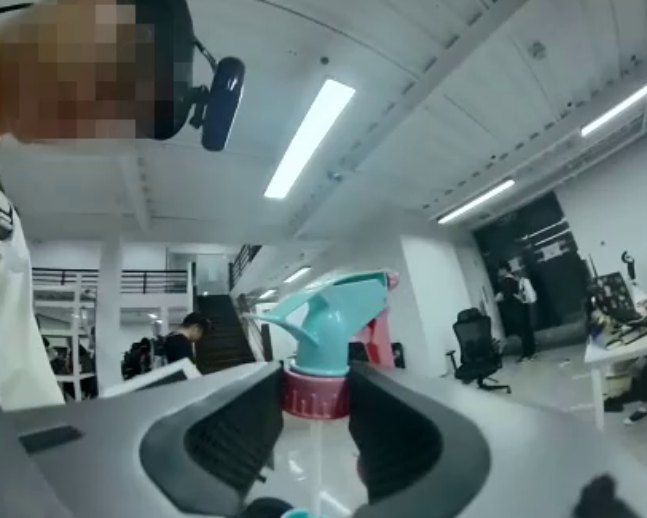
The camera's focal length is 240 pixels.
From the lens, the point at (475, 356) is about 2.85 m away.
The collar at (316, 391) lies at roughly 0.09 m from the camera.
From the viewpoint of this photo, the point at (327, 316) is 0.10 m away.
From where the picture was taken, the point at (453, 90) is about 1.69 m away.
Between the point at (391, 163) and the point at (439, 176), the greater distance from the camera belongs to the point at (439, 176).
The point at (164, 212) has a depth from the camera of 2.63 m.
